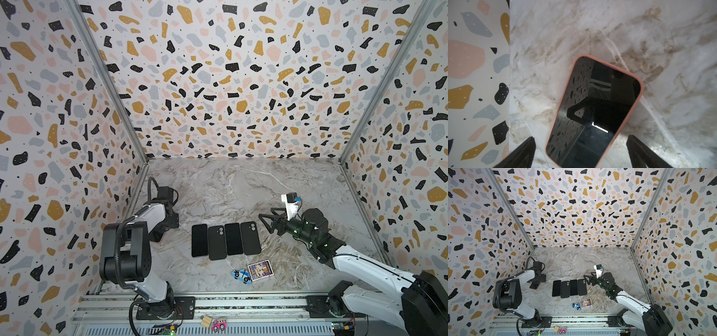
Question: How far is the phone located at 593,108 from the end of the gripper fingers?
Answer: around 1.4 inches

